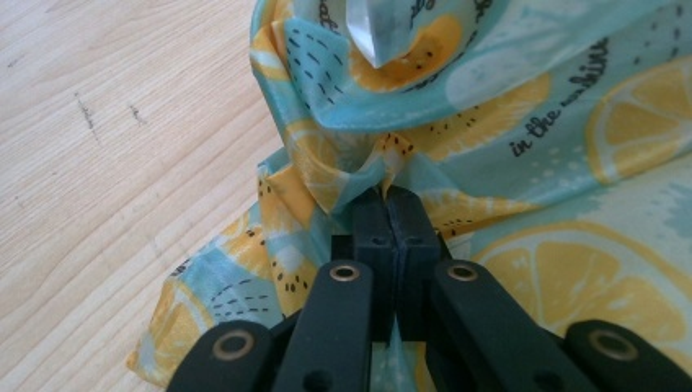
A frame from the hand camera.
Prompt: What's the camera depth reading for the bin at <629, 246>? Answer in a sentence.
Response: I don't see any bin in this image.

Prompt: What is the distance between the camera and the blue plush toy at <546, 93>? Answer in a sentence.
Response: I can't find the blue plush toy in this picture.

Prompt: Find the bag fabric and give the pixel.
Response: <456, 123>

